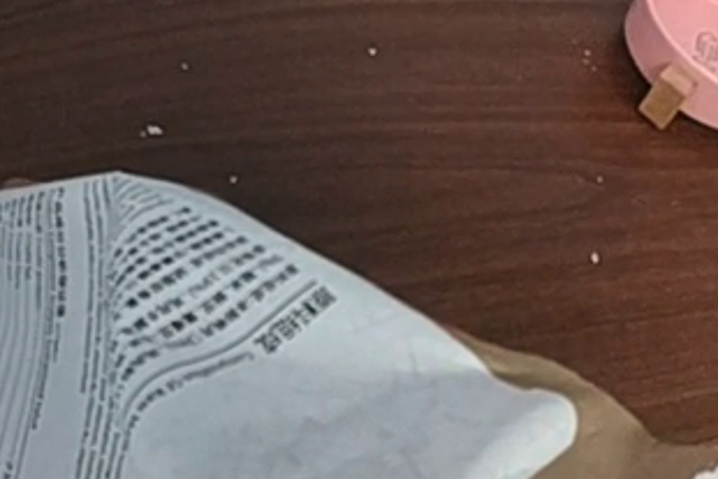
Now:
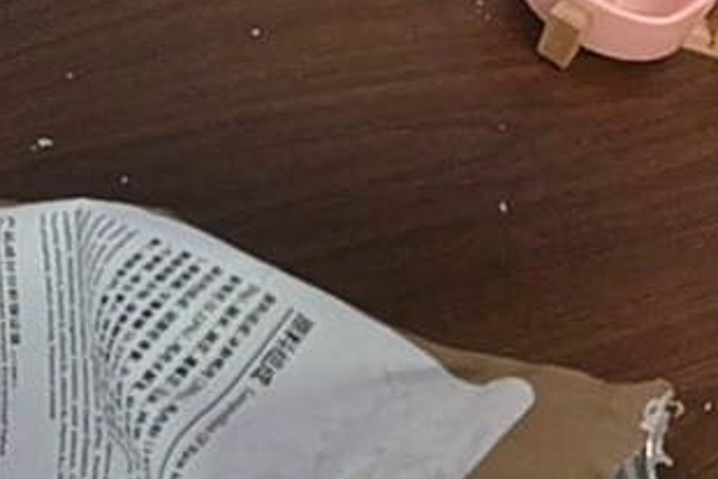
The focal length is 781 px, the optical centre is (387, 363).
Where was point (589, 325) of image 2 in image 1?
[663, 382]
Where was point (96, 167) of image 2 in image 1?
[205, 163]
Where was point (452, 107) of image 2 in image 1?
[555, 154]
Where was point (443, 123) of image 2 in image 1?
[545, 168]
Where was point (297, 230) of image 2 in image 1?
[400, 254]
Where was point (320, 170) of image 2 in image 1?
[426, 198]
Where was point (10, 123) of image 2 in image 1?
[120, 106]
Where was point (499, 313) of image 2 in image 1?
[582, 360]
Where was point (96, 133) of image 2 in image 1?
[207, 128]
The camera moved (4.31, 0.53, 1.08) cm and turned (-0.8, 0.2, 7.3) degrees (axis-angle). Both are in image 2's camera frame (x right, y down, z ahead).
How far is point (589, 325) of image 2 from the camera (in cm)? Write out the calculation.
In image 1: (663, 382)
Lens distortion: too large to triangulate
Estimated depth ≈ 39.1 cm
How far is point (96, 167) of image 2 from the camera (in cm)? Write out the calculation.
In image 1: (205, 163)
Lens distortion: too large to triangulate
Estimated depth ≈ 38.5 cm
